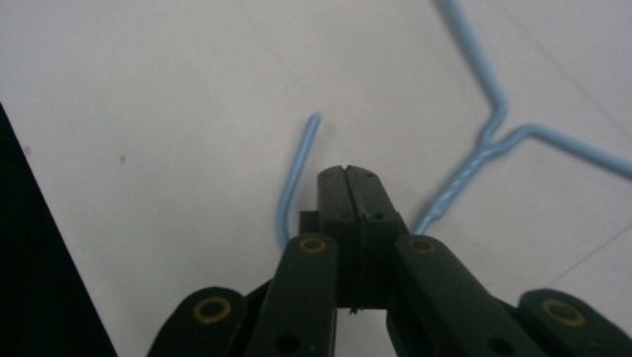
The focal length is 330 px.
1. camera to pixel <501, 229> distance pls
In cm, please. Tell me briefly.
Roughly 11.6 cm.
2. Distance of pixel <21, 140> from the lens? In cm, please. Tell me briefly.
It's roughly 13.0 cm from the lens.
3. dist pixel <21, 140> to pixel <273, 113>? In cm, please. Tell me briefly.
10.2 cm
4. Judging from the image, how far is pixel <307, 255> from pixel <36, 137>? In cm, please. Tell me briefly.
roughly 13.2 cm
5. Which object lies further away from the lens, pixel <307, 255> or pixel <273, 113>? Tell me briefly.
Pixel <273, 113>.
